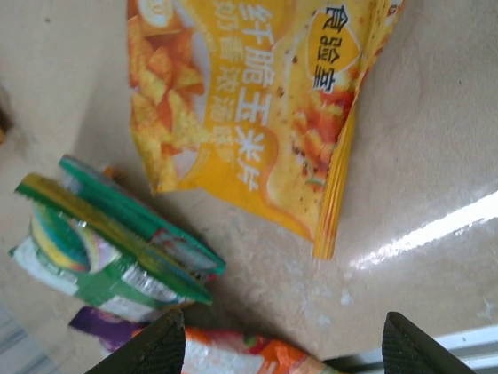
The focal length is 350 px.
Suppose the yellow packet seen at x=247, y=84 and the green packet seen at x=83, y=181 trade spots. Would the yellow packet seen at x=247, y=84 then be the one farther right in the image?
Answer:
No.
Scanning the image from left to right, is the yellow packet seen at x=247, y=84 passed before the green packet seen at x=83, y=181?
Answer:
No.
